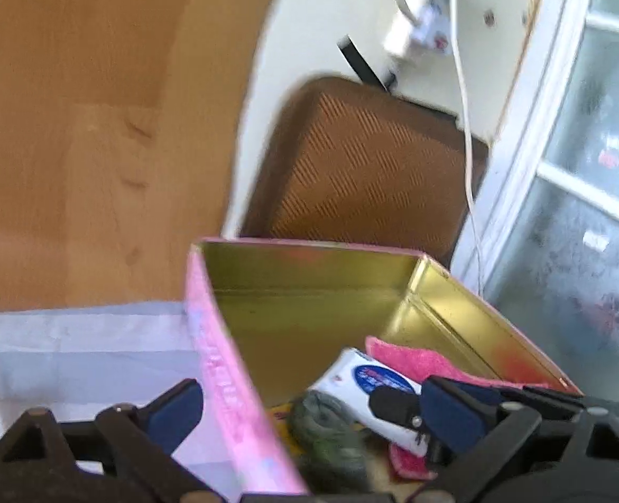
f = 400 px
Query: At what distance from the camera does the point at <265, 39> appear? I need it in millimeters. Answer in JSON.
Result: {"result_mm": 368}
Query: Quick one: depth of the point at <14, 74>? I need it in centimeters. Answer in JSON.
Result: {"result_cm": 25.1}
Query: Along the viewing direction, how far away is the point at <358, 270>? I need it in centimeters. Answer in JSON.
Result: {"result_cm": 47.4}
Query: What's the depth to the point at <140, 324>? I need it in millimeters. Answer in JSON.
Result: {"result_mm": 332}
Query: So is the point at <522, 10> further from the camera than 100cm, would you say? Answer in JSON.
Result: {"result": false}
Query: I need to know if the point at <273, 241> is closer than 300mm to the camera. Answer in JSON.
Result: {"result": false}
